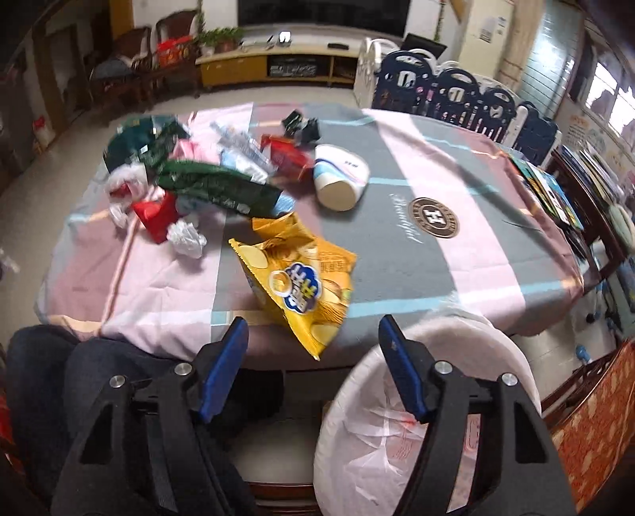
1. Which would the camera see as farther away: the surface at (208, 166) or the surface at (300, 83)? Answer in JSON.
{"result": "surface at (300, 83)"}
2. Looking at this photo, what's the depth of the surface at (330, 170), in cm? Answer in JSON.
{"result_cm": 29.4}
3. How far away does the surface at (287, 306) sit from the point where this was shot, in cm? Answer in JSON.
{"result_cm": 18.6}
